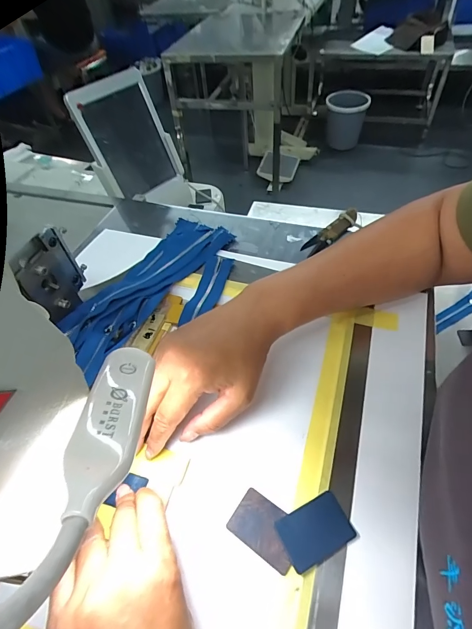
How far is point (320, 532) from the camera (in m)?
0.254
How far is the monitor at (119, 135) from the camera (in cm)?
64.2
